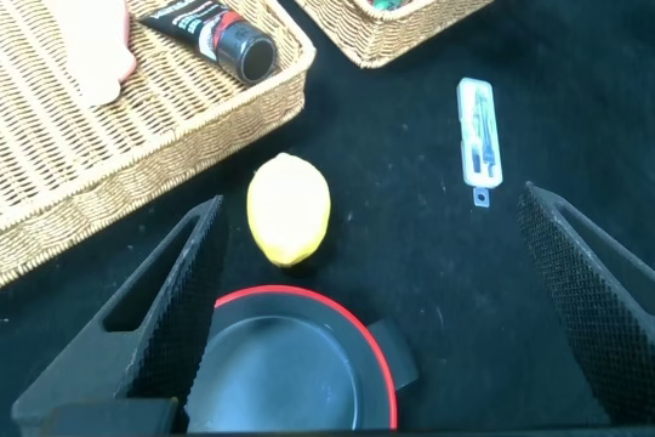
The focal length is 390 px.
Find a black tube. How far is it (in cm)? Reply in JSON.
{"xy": [199, 22], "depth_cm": 34.5}
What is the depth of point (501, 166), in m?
0.400
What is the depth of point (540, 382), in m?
0.321
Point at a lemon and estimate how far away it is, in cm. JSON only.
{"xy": [289, 194], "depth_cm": 28.7}
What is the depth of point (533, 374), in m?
0.323
